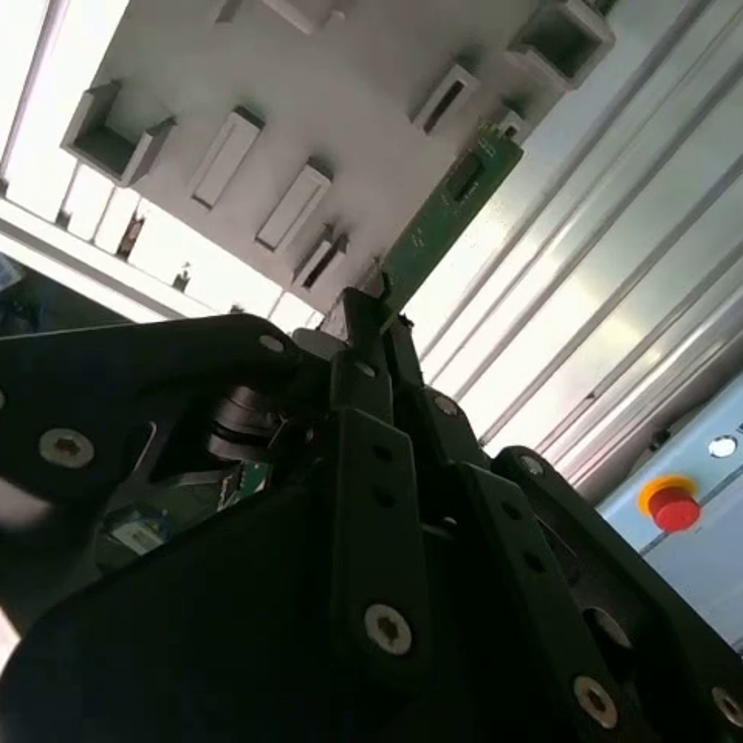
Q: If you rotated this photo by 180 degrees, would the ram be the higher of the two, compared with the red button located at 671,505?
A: no
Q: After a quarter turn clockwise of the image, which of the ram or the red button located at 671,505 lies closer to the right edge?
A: the ram
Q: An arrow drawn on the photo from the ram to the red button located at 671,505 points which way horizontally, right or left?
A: right
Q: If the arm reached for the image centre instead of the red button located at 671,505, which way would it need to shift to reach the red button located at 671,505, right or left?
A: right
